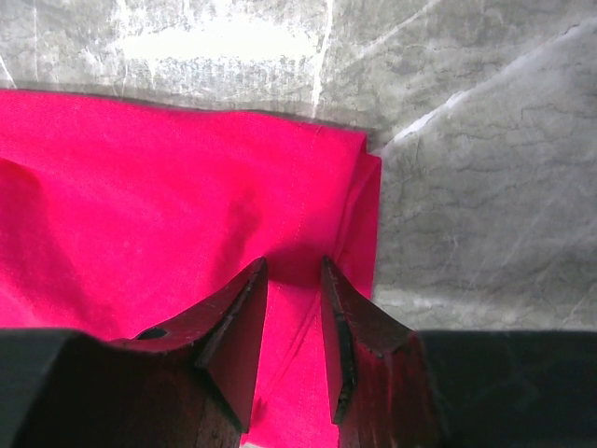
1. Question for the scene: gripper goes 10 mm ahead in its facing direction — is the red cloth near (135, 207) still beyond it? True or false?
True.
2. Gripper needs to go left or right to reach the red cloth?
Left.
